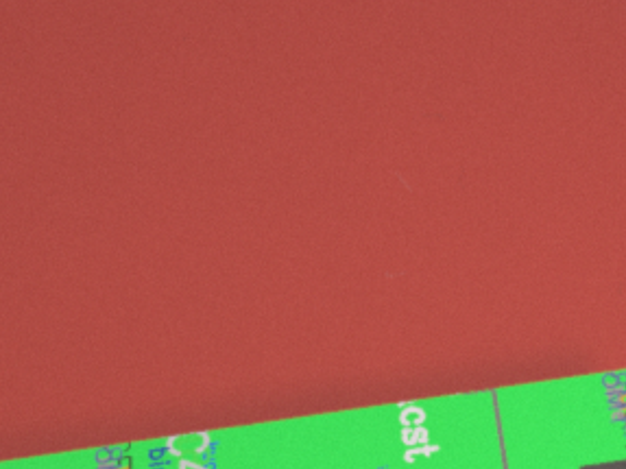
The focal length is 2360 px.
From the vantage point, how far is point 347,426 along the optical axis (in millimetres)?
516

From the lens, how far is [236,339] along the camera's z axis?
582 millimetres

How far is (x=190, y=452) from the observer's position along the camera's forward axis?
517 mm

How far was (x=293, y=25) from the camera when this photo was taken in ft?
2.165

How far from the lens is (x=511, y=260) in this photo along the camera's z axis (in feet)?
1.927

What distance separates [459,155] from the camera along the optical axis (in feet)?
2.019

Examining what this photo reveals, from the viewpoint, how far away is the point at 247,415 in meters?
0.565

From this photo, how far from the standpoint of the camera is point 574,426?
19.93 inches

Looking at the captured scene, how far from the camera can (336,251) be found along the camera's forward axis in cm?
59.8
